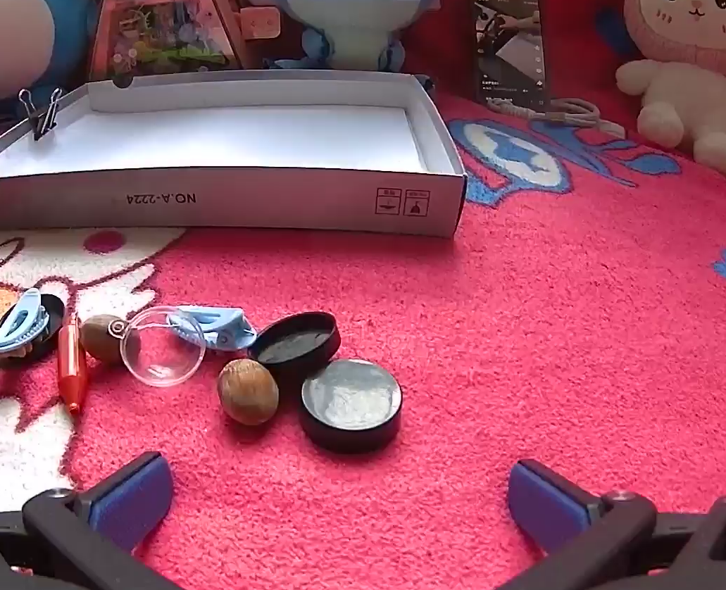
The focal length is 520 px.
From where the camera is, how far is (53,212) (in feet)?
0.817

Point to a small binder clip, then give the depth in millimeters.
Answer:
[36,117], 332 millimeters

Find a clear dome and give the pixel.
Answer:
[163, 347]

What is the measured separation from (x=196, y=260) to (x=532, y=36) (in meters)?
0.447

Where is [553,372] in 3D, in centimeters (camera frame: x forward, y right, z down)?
(19.0, 7.3, 2.8)

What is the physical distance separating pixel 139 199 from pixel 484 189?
0.665 ft

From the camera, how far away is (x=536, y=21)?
0.490 m

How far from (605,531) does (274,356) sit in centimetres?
13.6

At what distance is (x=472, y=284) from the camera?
0.236 m

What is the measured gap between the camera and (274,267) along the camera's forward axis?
237 millimetres

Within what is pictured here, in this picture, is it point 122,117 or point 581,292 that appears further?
point 122,117

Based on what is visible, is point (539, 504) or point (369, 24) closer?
point (539, 504)

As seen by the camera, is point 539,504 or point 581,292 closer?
point 539,504

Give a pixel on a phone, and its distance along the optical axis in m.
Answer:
[510,40], 0.495 m

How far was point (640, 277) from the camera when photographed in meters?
0.249

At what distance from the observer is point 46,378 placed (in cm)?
16.8

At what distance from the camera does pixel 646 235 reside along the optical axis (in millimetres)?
295

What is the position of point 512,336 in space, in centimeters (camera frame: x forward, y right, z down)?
(20.6, 6.1, 1.6)

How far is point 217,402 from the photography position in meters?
0.171

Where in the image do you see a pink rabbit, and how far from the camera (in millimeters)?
(693, 36), 407 millimeters

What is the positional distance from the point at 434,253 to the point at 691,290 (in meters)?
0.145

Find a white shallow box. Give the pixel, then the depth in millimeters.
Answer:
[206, 198], 250 millimeters
